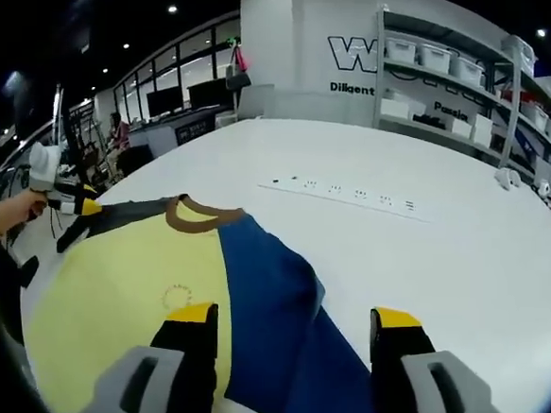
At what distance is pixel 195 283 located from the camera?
0.178m

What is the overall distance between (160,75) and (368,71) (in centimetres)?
422.6

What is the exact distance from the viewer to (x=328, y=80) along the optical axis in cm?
199.2

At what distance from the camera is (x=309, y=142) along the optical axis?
1.769 feet

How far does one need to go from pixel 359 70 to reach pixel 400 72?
1.593 feet

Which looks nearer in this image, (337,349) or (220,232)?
(337,349)

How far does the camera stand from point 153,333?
0.426 ft

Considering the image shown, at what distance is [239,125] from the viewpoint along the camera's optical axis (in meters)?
0.852

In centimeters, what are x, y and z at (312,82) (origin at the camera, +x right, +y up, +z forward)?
(41.8, 151.6, 206.6)

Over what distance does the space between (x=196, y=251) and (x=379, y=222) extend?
0.233 m

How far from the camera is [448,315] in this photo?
0.378 feet

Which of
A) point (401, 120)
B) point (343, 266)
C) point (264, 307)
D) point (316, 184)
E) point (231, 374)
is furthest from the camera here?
point (401, 120)

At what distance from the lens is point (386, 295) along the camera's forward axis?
153mm

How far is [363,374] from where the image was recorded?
0.312ft

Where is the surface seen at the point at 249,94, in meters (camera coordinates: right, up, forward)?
(-0.304, 1.270, 1.988)

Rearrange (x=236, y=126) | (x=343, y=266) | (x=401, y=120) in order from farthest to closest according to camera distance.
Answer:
(x=401, y=120)
(x=236, y=126)
(x=343, y=266)

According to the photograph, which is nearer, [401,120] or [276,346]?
[276,346]

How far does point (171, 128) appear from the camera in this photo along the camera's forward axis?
1.691 m

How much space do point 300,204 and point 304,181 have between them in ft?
0.224

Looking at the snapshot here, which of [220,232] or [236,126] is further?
[236,126]

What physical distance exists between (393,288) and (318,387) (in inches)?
4.59

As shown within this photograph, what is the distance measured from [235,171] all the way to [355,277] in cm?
30.9

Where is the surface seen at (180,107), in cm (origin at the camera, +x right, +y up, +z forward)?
(-139.3, 145.6, 242.3)
